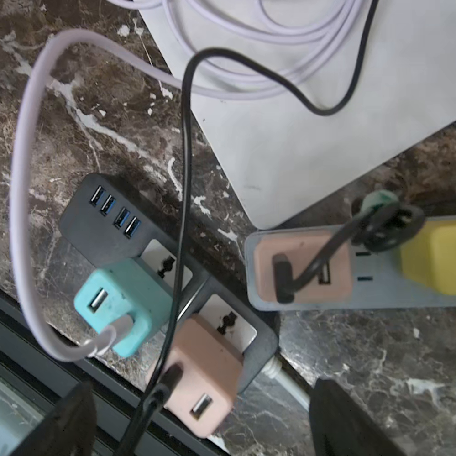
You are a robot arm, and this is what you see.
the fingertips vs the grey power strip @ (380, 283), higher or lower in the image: lower
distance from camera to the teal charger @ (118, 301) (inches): 5.9
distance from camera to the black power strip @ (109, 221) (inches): 7.9
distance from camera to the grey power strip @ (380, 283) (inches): 6.6
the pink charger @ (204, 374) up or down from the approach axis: down
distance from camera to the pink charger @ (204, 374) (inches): 5.6
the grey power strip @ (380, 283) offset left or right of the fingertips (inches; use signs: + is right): 3.7
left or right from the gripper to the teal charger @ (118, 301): left
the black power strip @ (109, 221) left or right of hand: left
